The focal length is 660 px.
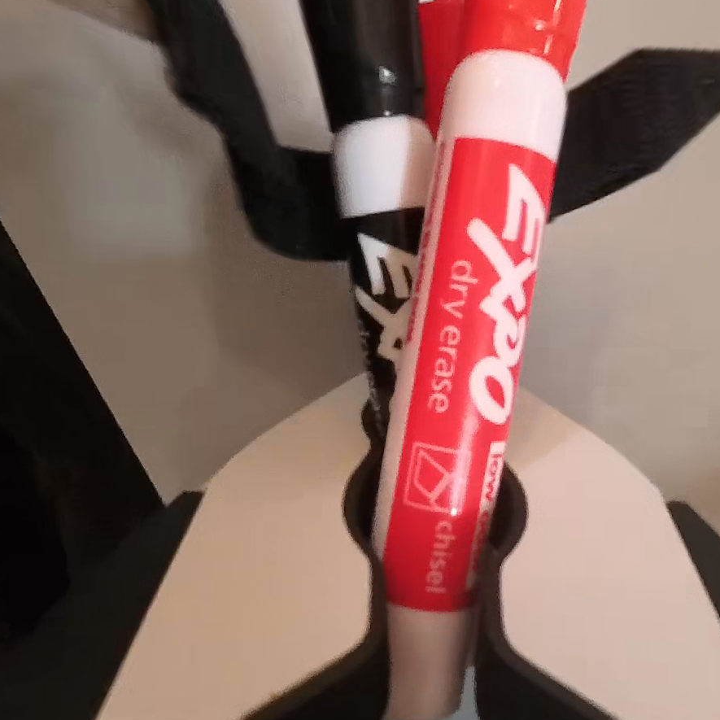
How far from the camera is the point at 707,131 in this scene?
17.2 cm

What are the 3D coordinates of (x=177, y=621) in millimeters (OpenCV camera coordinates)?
(-20, 31, 76)

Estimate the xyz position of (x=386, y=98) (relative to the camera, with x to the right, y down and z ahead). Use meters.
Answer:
(0.005, -0.037, 0.100)

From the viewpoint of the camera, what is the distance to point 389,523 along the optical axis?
0.09m

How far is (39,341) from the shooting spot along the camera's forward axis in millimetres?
280

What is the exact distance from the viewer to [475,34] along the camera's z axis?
90 mm

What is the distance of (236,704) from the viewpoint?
0.215 feet

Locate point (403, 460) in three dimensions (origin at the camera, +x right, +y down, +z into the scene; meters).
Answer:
(0.007, 0.015, 0.091)

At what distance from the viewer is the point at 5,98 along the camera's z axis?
0.776 feet

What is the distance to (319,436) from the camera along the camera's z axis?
0.360ft

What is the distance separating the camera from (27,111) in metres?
0.23

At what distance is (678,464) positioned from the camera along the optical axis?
0.503ft
